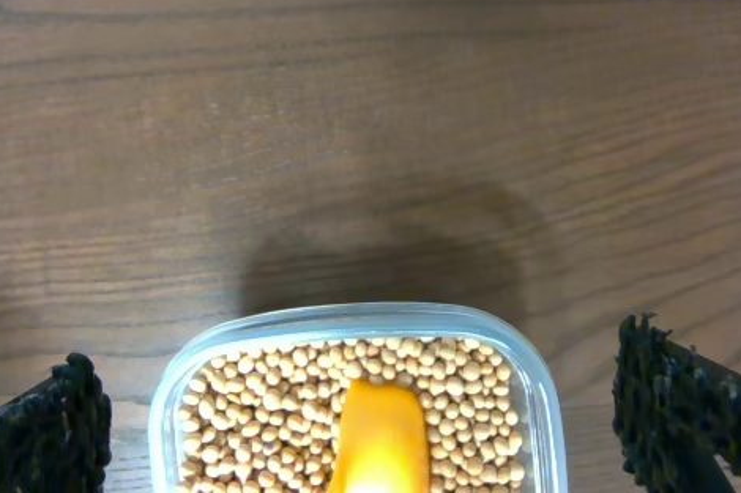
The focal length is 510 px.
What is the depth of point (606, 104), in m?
0.257
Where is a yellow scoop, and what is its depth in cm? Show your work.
Position in the image: (383, 438)
Endpoints: (339, 437), (424, 437)
Size in the image = 424 - 339 = 85 px
True size ≈ 3.3 cm
Depth = focal length * true size / size in the image = 510 * 3.3 / 85 = 19.8 cm
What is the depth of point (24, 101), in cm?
27.5
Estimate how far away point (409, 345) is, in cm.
20.7
